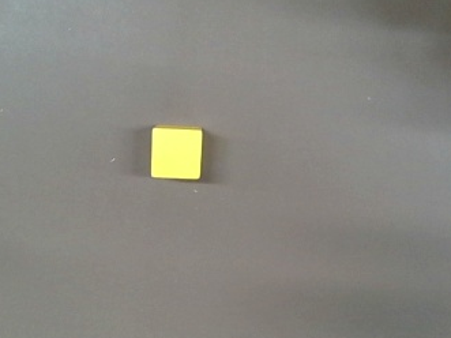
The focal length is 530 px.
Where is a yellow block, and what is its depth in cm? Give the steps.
Pixel: (176, 146)
Opposite edges: (177, 127), (177, 177)
Apparent size = 177 - 127 = 50 px
Real size ≈ 5.0 cm
Depth = focal length × real size / apparent size = 530 × 5.0 / 50 = 53.0 cm
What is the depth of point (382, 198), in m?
0.585
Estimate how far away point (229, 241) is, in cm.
59.5
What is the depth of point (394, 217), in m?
0.589
